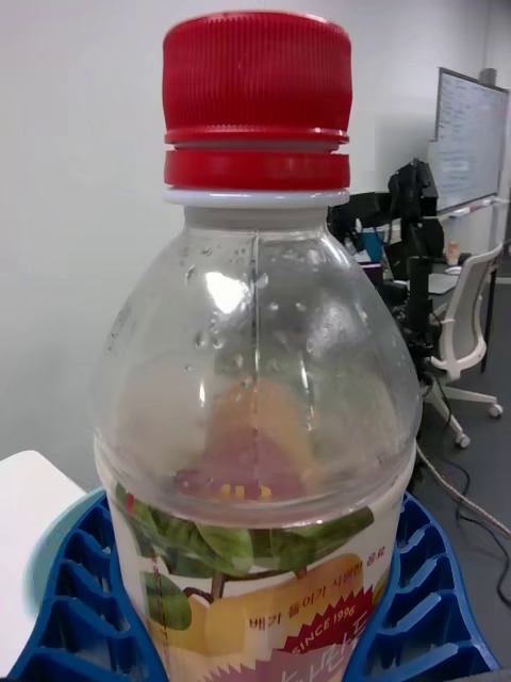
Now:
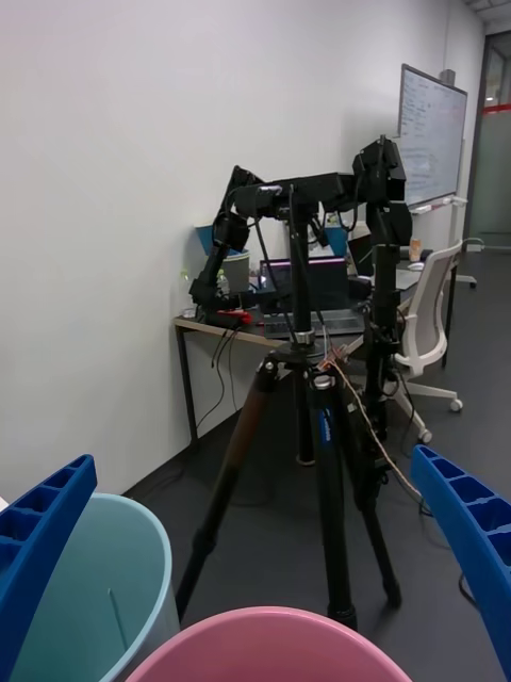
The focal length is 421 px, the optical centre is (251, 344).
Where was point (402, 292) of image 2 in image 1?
[439, 297]
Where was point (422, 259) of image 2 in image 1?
[459, 263]
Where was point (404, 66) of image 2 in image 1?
[441, 70]
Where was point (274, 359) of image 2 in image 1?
moved
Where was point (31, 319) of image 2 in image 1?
[85, 323]
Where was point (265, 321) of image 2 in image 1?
hidden
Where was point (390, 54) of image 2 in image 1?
[427, 57]
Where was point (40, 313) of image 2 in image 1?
[94, 318]
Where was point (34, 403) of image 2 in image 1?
[87, 401]
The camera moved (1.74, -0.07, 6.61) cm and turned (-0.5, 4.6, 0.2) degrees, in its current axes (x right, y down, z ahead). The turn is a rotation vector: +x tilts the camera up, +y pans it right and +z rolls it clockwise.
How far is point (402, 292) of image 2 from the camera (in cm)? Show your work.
In image 1: (439, 297)
Lens distortion: small
Corrected for the turn = (439, 297) rotated by (0.5, -4.6, -0.2) degrees = (400, 294)
Disparity in x = 400 − 402 = -2 px, too small to triangulate
Estimated depth ≈ 197.0 cm
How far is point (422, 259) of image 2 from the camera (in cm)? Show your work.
In image 1: (459, 263)
Lens distortion: small
Corrected for the turn = (459, 263) rotated by (0.5, -4.6, -0.2) degrees = (419, 261)
Disparity in x = 419 − 422 = -3 px, too small to triangulate
Estimated depth ≈ 258.8 cm
